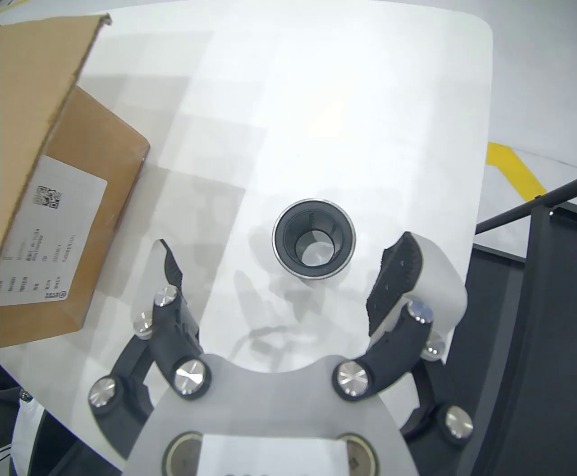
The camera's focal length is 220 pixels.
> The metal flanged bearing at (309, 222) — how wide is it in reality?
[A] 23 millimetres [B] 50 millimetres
B
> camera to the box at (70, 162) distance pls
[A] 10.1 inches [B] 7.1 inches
B
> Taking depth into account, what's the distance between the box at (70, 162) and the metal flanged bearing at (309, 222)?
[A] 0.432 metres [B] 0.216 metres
B
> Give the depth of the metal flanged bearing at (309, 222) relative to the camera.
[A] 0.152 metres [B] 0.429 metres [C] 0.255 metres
A
